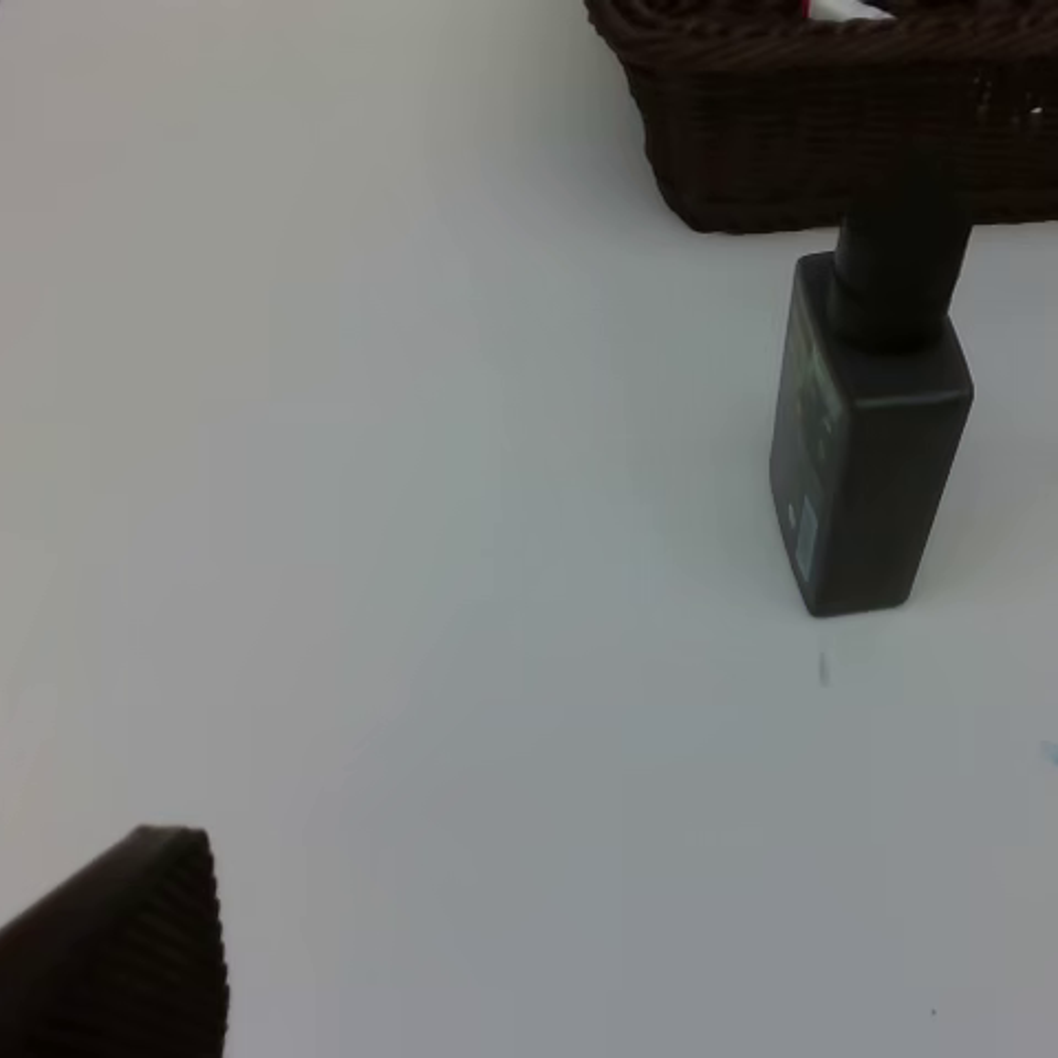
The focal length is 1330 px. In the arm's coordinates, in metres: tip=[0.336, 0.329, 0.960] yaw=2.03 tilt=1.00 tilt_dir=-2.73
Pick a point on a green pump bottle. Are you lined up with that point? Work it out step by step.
Green pump bottle: pixel (867, 439)
Going straight down, the gripper lands: below the image
Gap right in the image ≈ 0.069 m
Gap up in the image ≈ 0.168 m
Image right, in the arm's axes = (cos(yaw), sin(yaw)) = (cos(2.03), sin(2.03)) = (-0.443, 0.896)
Image up, in the arm's axes = (-sin(yaw), cos(yaw)) = (-0.896, -0.443)
Move = gap right · image right + gap up · image up = 0.069 · (-0.443, 0.896) + 0.168 · (-0.896, -0.443) = (-0.181, -0.013) m
Goal = tip + move = (0.336, 0.329) + (-0.181, -0.013) = (0.155, 0.316) m
Distance to move = √((-0.181)² + (-0.013)²) = 0.181 m
Lined up (within 0.02 m)? 0.181 ≥ 0.02, so no
